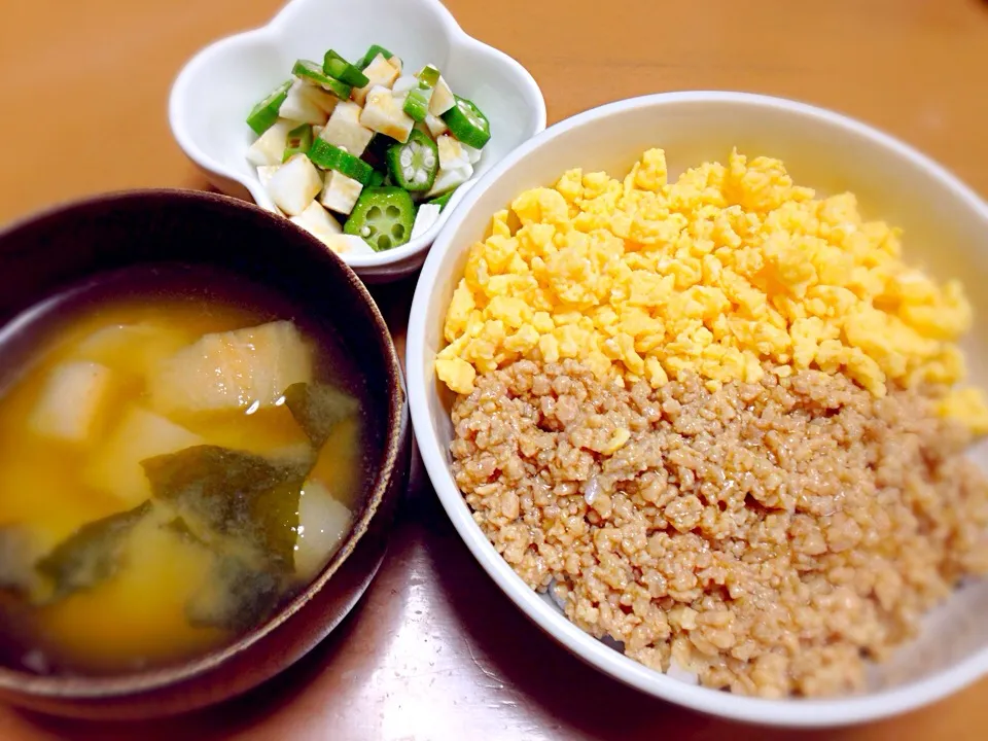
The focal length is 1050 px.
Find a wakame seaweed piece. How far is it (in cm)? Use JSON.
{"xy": [234, 495], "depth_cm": 24.8}
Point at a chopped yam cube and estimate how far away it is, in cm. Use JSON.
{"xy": [233, 369], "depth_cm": 26.2}
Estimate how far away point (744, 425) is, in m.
0.255
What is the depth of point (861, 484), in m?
0.241
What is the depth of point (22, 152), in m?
0.349
